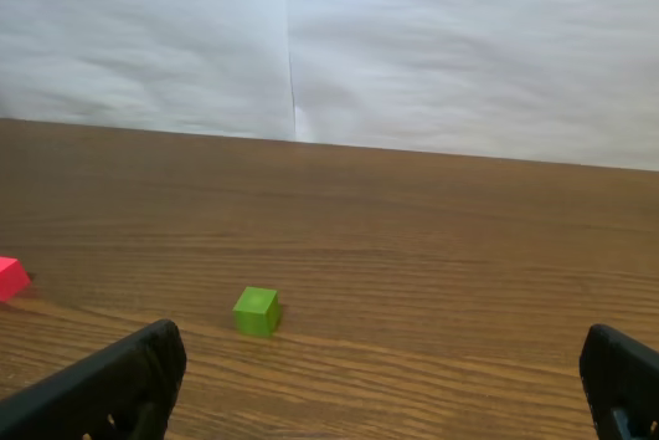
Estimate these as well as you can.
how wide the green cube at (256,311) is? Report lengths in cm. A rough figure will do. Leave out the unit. 3
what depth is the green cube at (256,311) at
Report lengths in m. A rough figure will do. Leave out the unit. 0.30
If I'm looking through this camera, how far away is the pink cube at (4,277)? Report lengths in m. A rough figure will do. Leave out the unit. 0.34
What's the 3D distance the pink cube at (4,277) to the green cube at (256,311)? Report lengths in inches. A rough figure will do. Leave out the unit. 9
